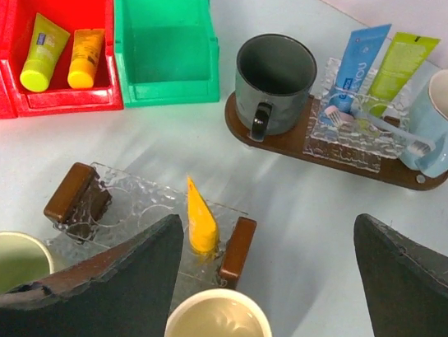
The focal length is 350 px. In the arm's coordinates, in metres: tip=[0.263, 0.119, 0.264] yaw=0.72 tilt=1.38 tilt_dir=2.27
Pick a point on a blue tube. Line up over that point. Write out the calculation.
Blue tube: at (366, 41)
Spot straight below the gripper: (248, 292)
Error right in the picture ≈ 0.106 m
Error up in the picture ≈ 0.224 m
Picture right, in the arm's axes = (cos(yaw), sin(yaw)) = (cos(0.72), sin(0.72)) = (0.752, 0.659)
Picture up, in the arm's axes = (-sin(yaw), cos(yaw)) = (-0.659, 0.752)
Move = error right · picture right + error up · picture up = 0.106 · (0.752, 0.659) + 0.224 · (-0.659, 0.752) = (-0.068, 0.238) m
Goal = tip + move = (0.263, 0.119) + (-0.068, 0.238) = (0.195, 0.357) m
Length of the move = √((-0.068)² + 0.238²) = 0.248 m
Lined up already (within 0.02 m)? 0.248 ≥ 0.02, so no
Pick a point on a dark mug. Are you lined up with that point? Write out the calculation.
Dark mug: at (276, 62)
Spot straight below the gripper: (248, 292)
Error right in the picture ≈ 0.027 m
Error up in the picture ≈ 0.272 m
Picture right, in the arm's axes = (cos(yaw), sin(yaw)) = (cos(0.72), sin(0.72)) = (0.752, 0.659)
Picture up, in the arm's axes = (-sin(yaw), cos(yaw)) = (-0.659, 0.752)
Move = error right · picture right + error up · picture up = 0.027 · (0.752, 0.659) + 0.272 · (-0.659, 0.752) = (-0.159, 0.222) m
Goal = tip + move = (0.263, 0.119) + (-0.159, 0.222) = (0.104, 0.341) m
Length of the move = √((-0.159)² + 0.222²) = 0.273 m
Lined up (within 0.02 m)? 0.273 ≥ 0.02, so no
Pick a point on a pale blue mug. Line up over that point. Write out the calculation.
Pale blue mug: at (443, 117)
Spot straight below the gripper: (248, 292)
Error right in the picture ≈ 0.189 m
Error up in the picture ≈ 0.164 m
Picture right, in the arm's axes = (cos(yaw), sin(yaw)) = (cos(0.72), sin(0.72)) = (0.752, 0.659)
Picture up, in the arm's axes = (-sin(yaw), cos(yaw)) = (-0.659, 0.752)
Move = error right · picture right + error up · picture up = 0.189 · (0.752, 0.659) + 0.164 · (-0.659, 0.752) = (0.034, 0.248) m
Goal = tip + move = (0.263, 0.119) + (0.034, 0.248) = (0.297, 0.367) m
Length of the move = √(0.034² + 0.248²) = 0.250 m
Lined up already (within 0.02 m)? 0.250 ≥ 0.02, so no
